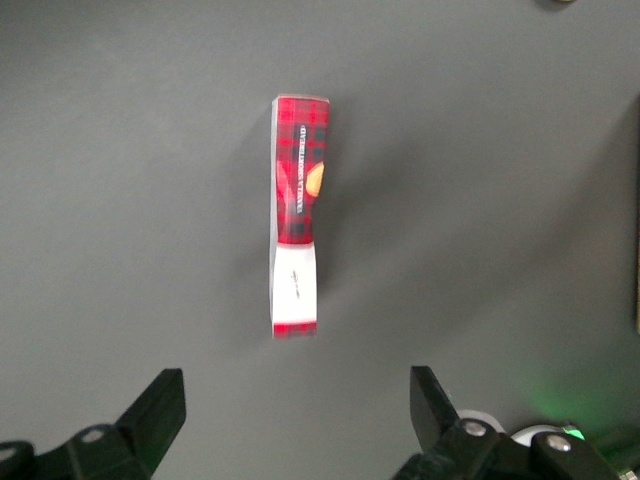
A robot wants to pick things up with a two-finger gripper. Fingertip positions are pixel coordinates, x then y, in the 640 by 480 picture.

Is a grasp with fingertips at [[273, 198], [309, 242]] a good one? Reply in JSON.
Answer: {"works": false, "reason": "too_narrow"}

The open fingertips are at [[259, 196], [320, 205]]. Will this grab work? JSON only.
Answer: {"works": true}

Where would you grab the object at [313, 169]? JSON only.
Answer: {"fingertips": [[262, 221], [320, 221]]}

